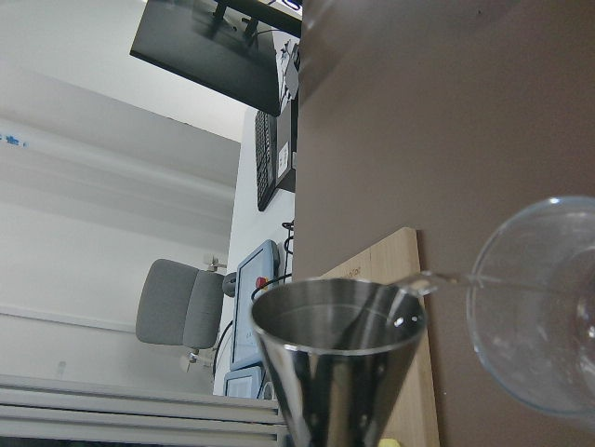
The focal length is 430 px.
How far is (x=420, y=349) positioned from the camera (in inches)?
16.45

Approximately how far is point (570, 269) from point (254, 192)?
1279mm

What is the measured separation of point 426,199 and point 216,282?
1982mm

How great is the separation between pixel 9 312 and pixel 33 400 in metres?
2.046

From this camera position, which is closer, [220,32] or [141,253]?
[220,32]

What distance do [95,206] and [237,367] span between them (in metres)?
1.948

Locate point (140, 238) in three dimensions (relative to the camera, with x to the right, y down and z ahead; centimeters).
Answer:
(-97.3, 7.9, 268.0)

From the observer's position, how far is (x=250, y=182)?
146.1 centimetres

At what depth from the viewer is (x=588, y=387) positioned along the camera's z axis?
153mm

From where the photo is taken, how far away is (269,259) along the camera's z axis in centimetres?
105.6

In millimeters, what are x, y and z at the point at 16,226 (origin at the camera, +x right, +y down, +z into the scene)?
(-1535, 4, 2349)

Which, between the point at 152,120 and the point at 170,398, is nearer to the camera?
the point at 170,398

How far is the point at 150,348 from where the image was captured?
2430 millimetres

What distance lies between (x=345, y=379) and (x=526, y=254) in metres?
0.086

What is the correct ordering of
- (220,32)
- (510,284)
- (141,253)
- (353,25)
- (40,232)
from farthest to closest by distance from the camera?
(141,253), (40,232), (220,32), (353,25), (510,284)

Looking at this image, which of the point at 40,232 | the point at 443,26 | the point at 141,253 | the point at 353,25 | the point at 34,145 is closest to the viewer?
the point at 443,26

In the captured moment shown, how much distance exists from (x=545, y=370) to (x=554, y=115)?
0.950ft

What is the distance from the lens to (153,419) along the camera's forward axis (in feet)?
1.742

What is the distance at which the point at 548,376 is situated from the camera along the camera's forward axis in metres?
0.146

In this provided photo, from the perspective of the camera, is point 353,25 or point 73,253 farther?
point 73,253

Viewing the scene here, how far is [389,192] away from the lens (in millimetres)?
549

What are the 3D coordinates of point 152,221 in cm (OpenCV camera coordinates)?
(-92.7, -3.1, 276.4)

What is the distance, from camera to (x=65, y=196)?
2546 millimetres
